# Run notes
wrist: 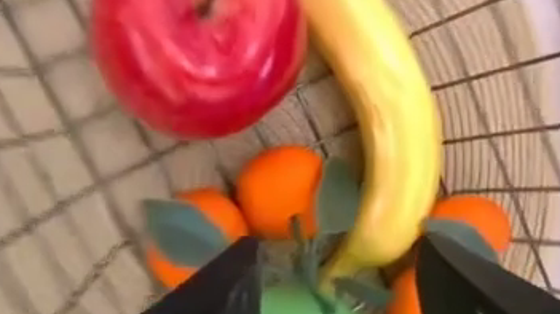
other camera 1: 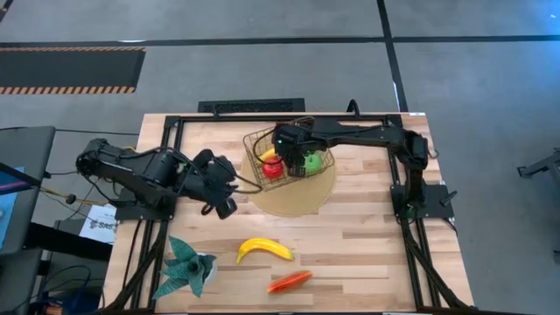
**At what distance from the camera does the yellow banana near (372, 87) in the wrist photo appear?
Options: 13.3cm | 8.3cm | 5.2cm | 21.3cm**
21.3cm

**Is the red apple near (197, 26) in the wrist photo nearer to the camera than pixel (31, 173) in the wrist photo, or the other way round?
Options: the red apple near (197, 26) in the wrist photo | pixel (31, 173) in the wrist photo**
the red apple near (197, 26) in the wrist photo

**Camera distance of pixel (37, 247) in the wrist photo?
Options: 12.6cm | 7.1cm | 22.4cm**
22.4cm

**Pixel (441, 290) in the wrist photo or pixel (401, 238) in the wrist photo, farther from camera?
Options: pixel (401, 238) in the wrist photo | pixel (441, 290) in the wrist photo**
pixel (401, 238) in the wrist photo

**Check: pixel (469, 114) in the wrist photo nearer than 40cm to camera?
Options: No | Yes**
Yes

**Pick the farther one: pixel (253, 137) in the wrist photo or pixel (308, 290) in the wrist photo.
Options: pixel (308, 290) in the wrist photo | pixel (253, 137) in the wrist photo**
pixel (253, 137) in the wrist photo

